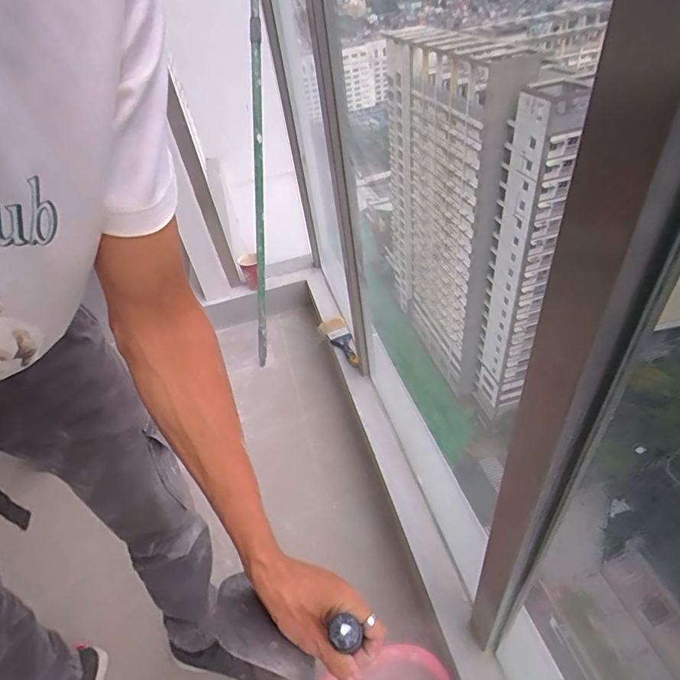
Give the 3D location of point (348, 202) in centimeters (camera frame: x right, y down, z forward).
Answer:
(1.9, -29.5, 91.2)

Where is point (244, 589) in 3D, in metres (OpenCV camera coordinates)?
(-0.093, 0.245, 0.417)

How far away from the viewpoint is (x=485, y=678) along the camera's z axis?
71.0 centimetres

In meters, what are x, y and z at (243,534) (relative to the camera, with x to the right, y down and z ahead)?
(-0.086, 0.173, 0.379)

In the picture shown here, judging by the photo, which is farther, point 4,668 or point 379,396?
point 379,396

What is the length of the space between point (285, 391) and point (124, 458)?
86.6 centimetres

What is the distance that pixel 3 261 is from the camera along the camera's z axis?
8.88 inches

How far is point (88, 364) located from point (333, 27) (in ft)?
2.106

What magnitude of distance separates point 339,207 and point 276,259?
997mm

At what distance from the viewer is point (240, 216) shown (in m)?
1.458

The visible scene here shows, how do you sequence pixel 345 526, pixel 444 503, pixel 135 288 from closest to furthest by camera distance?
pixel 135 288, pixel 444 503, pixel 345 526

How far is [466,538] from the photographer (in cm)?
90.5

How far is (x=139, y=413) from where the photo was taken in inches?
22.25

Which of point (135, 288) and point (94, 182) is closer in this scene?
point (94, 182)

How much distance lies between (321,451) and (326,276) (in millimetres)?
712

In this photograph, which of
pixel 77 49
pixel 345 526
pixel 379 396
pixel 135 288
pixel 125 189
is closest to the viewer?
pixel 77 49

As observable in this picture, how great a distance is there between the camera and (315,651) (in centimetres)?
38.3

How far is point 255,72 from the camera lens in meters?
1.212

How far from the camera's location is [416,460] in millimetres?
1032

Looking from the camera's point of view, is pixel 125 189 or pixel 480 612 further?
pixel 480 612

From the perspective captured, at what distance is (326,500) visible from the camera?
1.134 metres

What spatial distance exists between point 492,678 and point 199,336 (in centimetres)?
76.3

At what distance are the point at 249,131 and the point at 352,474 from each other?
3.499 ft
